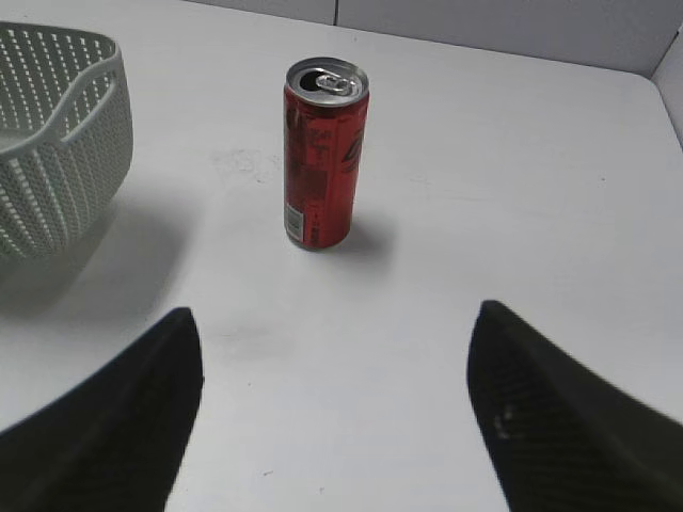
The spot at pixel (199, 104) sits 52.6 centimeters from the camera.
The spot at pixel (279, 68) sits 58.0 centimeters from the camera.
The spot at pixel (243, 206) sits 43.5 centimeters from the camera.
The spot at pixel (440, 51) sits 63.0 centimeters from the camera.
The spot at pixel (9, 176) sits 26.9 centimeters from the camera.
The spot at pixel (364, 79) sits 32.6 centimeters from the camera.
